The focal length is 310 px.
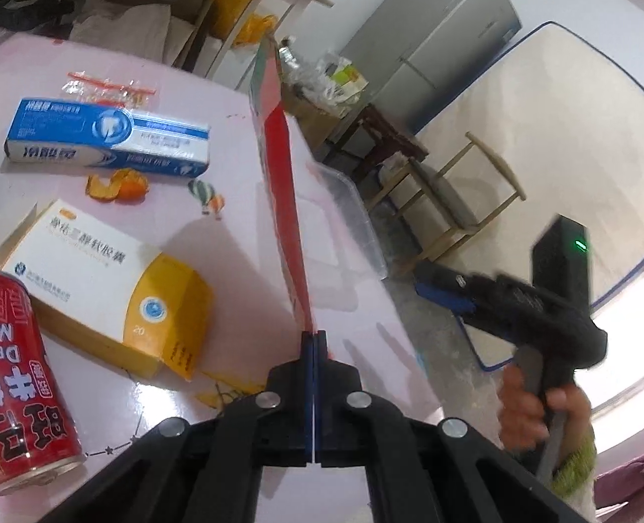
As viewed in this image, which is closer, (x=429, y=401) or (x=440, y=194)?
(x=429, y=401)

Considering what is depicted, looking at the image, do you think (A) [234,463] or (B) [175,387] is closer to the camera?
(A) [234,463]

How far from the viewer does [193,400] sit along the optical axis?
160mm

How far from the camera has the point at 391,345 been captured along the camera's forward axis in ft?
1.01

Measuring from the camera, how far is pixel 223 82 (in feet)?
4.27

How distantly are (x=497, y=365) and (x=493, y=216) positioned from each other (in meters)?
0.76

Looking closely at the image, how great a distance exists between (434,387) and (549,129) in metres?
1.45

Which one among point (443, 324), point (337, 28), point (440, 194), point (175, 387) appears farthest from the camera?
point (337, 28)

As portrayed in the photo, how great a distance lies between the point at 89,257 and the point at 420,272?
0.732 feet

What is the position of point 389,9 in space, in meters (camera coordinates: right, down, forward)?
(0.465, -1.691, 1.493)

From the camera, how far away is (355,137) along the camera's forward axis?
1.73 metres

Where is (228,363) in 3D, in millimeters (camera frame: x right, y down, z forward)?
(-63, 68, 191)

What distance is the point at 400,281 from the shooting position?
1.38 m

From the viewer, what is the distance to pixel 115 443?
0.376 feet

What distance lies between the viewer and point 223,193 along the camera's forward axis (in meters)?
0.29

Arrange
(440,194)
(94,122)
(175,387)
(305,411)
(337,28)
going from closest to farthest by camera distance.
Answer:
(305,411)
(175,387)
(94,122)
(440,194)
(337,28)

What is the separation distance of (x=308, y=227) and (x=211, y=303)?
0.18m

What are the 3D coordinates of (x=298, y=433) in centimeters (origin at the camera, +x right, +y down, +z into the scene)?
(-0.6, 4.4, 6.9)

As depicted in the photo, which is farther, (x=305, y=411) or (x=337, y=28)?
(x=337, y=28)

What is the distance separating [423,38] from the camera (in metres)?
1.32

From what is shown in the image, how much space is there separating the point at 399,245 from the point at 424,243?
0.655 ft

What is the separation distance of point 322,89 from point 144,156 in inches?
55.57

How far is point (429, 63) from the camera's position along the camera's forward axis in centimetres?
147.3
